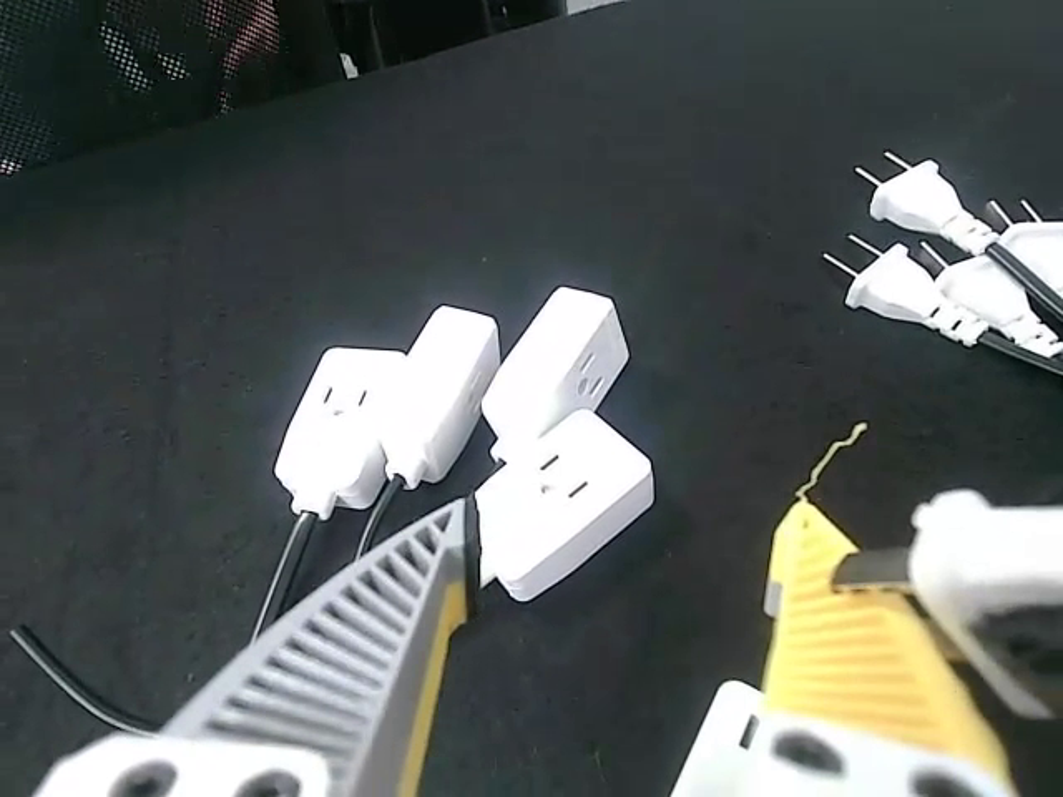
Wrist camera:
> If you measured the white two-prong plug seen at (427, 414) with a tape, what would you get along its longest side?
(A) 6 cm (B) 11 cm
(A)
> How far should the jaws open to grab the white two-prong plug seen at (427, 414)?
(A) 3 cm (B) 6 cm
(A)
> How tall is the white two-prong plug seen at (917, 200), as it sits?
2 cm.
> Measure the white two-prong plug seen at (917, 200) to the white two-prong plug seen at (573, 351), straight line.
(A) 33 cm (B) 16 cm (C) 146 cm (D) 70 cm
(B)
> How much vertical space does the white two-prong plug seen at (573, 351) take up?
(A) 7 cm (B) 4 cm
(B)
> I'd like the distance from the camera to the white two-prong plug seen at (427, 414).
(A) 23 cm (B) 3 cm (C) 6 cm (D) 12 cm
(A)
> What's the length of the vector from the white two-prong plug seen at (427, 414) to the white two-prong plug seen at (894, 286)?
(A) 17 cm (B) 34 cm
(A)
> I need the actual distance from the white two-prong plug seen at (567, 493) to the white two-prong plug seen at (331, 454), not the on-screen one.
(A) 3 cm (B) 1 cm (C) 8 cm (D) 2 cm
(C)
